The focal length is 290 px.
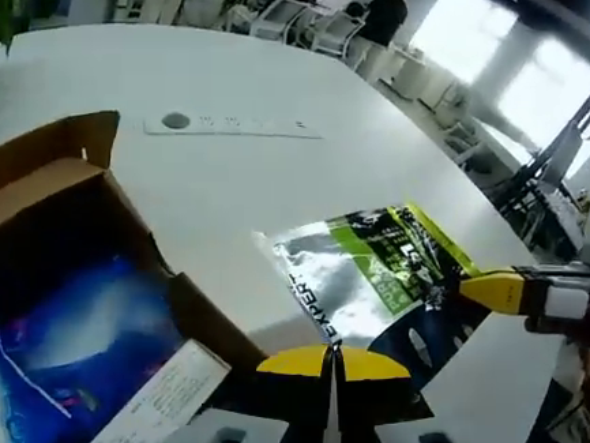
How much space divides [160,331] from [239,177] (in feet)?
0.734

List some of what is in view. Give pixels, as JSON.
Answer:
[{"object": "white label", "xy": [145, 424]}, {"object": "shoe box", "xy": [15, 211]}]

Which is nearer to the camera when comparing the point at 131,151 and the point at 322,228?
the point at 322,228

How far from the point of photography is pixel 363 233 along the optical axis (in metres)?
0.175

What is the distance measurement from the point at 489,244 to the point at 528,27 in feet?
13.762

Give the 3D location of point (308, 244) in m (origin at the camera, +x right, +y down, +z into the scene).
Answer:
(0.007, 0.012, 0.153)

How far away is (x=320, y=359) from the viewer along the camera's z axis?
3.57 inches

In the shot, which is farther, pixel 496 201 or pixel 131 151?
pixel 496 201

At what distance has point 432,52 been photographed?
3497 mm

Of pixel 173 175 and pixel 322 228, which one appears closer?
pixel 322 228

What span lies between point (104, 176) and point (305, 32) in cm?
293.3

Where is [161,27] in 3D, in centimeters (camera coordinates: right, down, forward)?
(-39.6, -52.6, 60.7)

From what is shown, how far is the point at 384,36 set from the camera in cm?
236.2

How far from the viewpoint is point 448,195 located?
1.739ft

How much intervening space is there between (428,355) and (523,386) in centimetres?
30.6

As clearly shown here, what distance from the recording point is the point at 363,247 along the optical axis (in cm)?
16.8

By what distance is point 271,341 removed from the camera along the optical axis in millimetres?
220

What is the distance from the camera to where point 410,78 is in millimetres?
3483
